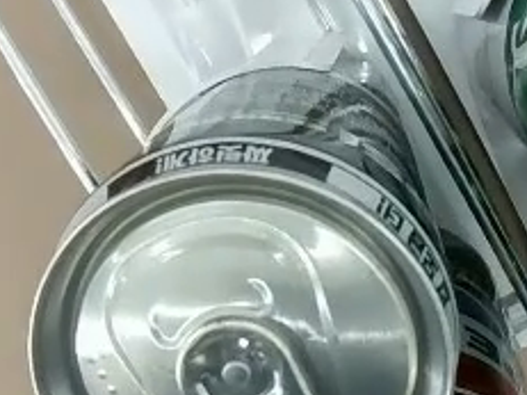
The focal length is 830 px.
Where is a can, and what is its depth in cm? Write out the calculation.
Location: (242, 345)
Opposite edges: (34, 376), (442, 258)
Size in pixels = sqrt((442 - 34)^2 + (376 - 258)^2) = 425 px
Physical size: about 5.3 cm
Distance from the camera = focal length * physical size / size in pixels = 830 * 5.3 / 425 = 10.4 cm
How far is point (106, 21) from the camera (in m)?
0.235
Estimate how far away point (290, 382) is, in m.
0.095
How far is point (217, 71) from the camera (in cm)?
22.9
